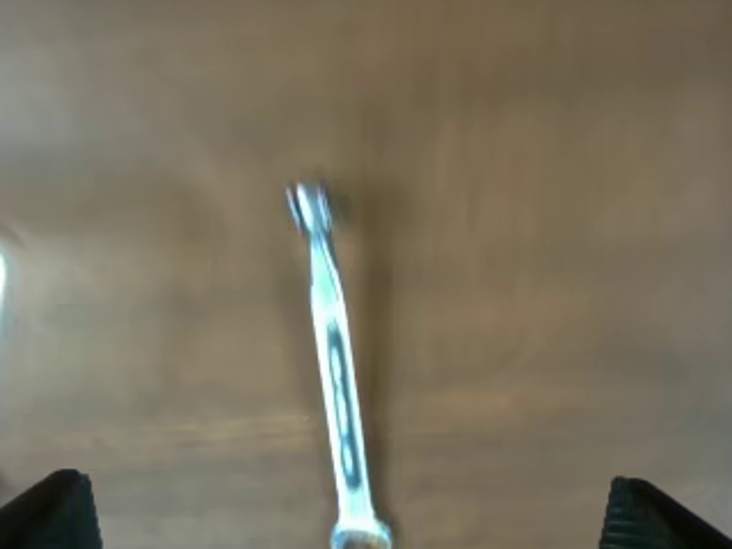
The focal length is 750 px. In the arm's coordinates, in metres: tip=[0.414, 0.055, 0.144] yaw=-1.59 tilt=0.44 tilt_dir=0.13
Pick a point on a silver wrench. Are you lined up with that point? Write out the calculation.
Silver wrench: at (357, 527)
Where the gripper would land: (380, 347)
Error right in the image ≈ -0.007 m
Error up in the image ≈ -0.058 m
Image right, in the arm's axes = (cos(yaw), sin(yaw)) = (cos(-1.59), sin(-1.59)) = (-0.019, -1.000)
Image up, in the arm's axes = (-sin(yaw), cos(yaw)) = (1.000, -0.019)
Move = error right * image right + error up * image up = -0.007 * (-0.019, -1.000) + (-0.058) * (1.000, -0.019) = (-0.058, 0.008) m
Goal = tip + move = (0.414, 0.055) + (-0.058, 0.008) = (0.356, 0.063) m
Length of the move = sqrt((-0.058)^2 + 0.008^2) = 0.059 m
Lined up (within 0.02 m)? 0.059 >= 0.02, so no
